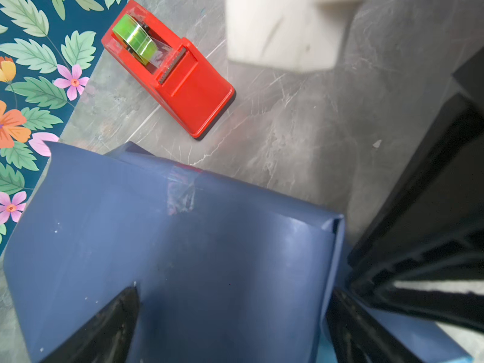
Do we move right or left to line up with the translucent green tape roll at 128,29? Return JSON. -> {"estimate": "left"}
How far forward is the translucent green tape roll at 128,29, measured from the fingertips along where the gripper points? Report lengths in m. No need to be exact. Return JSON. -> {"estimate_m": 0.17}
